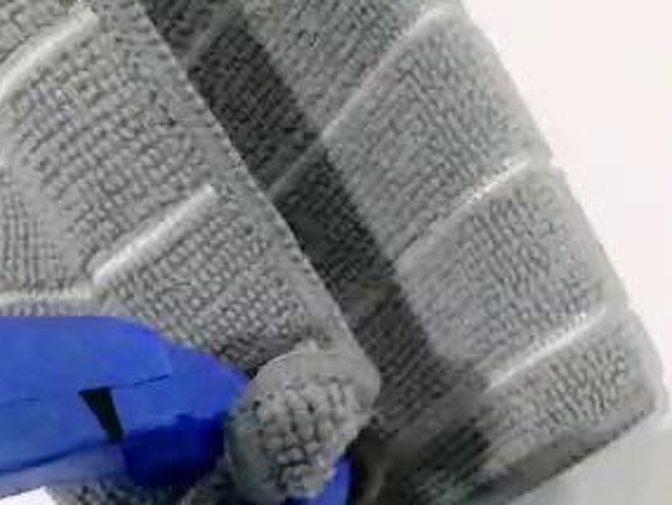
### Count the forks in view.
None.

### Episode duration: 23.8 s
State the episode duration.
23.8 s

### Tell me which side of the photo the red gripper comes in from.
The left, but the gripper is blue, not red.

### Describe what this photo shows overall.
A close-up shows grey, textured fabric, like a towel, with lighter stripes running across it. A blue gripper at the lower left is next to a bunched-up bit of the fabric. The background on the right is plain and whitish.

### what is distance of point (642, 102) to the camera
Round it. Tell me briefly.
About 16 cm from the camera.

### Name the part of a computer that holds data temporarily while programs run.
RAM.

